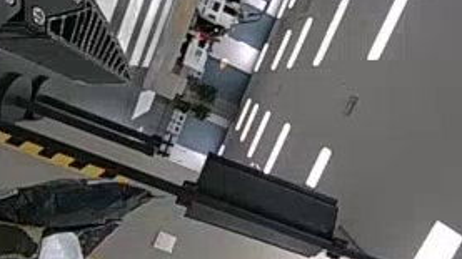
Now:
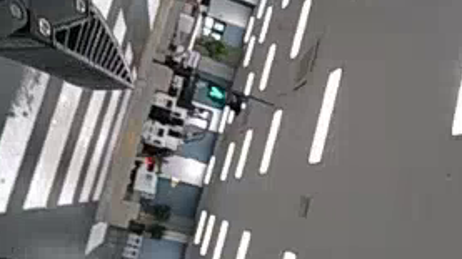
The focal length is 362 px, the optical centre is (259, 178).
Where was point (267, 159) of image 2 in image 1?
[323, 51]
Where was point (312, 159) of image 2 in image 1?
[371, 55]
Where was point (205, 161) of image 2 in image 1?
[258, 47]
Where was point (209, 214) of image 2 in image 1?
[253, 103]
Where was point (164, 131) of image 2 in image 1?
[220, 5]
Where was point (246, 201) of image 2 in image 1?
[292, 93]
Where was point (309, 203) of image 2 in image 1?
[356, 103]
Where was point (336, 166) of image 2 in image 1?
[392, 67]
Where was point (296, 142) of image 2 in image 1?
[357, 36]
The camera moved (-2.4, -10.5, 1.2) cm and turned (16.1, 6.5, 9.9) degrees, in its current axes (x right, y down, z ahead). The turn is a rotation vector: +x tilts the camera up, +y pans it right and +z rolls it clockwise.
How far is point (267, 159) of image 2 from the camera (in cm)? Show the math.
In image 1: (323, 51)
Lens distortion: small
Corrected for the turn = (323, 51) rotated by (-16.1, -6.5, -9.9) degrees = (266, 153)
Parallax in y = 153 - 159 = -6 px, too small to triangulate
Depth: about 647.0 cm
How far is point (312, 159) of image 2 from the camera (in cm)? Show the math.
In image 1: (371, 55)
Lens distortion: small
Corrected for the turn = (371, 55) rotated by (-16.1, -6.5, -9.9) degrees = (310, 150)
Parallax in y = 150 - 159 = -9 px, too small to triangulate
Depth: about 451.3 cm
